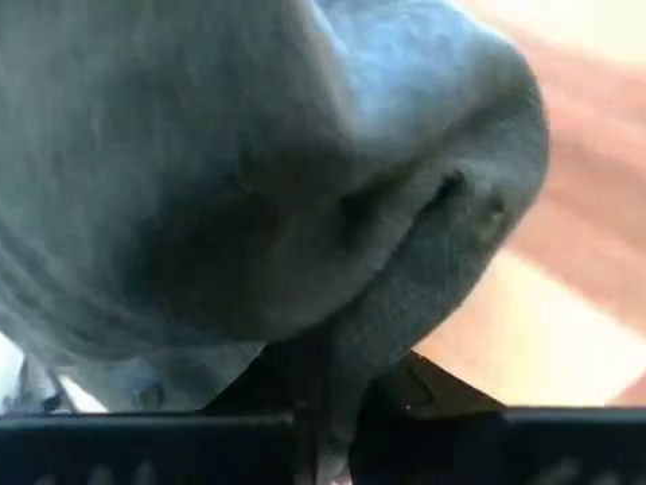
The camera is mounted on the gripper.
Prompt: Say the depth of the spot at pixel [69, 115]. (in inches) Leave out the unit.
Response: 2.9

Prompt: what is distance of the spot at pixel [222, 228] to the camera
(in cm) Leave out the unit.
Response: 7.8

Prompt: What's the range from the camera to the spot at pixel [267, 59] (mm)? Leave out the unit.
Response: 65

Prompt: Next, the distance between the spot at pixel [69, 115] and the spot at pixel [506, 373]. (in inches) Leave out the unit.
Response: 5.6

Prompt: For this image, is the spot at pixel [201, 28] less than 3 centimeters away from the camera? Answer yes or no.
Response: No.

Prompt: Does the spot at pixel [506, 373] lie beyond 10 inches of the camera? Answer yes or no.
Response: No.

